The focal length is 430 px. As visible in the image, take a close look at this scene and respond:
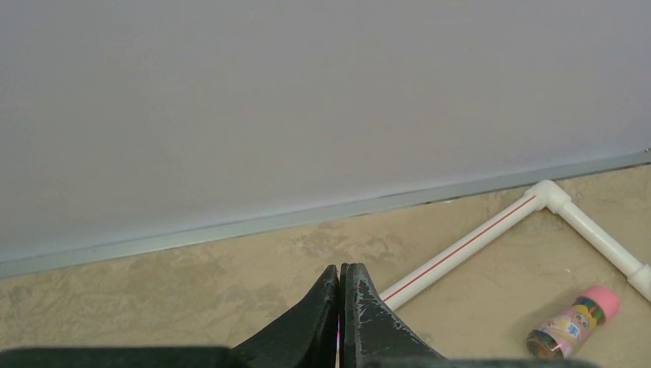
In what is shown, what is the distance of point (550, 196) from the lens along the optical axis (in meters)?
0.573

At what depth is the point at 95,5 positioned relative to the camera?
1.150 ft

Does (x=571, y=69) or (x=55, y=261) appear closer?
(x=571, y=69)

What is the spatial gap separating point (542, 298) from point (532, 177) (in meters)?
0.204

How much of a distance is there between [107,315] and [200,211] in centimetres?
15.4

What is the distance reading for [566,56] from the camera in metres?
0.486

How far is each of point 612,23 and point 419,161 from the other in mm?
276

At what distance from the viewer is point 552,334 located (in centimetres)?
43.9

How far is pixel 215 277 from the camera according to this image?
1.739 ft

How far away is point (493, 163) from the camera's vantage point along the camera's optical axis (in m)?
0.620

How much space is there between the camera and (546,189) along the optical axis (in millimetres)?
580

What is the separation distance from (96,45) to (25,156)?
0.152m

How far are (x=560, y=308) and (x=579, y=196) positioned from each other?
196mm

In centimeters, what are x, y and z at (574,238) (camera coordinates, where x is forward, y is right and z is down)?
(56.5, 34.8, 7.5)

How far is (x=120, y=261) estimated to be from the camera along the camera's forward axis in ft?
1.781

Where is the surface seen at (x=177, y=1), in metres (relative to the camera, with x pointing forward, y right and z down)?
(0.358, -0.116, -0.144)

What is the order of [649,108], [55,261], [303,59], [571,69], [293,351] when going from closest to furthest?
[293,351]
[303,59]
[571,69]
[55,261]
[649,108]

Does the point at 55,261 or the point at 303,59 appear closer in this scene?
the point at 303,59

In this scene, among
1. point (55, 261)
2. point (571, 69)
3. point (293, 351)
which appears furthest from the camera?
point (55, 261)

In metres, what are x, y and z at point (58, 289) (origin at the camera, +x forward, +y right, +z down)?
(0.521, -0.305, 0.122)

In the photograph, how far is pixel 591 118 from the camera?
23.26 inches

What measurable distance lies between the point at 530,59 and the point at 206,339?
0.485 m

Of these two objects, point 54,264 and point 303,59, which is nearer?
point 303,59
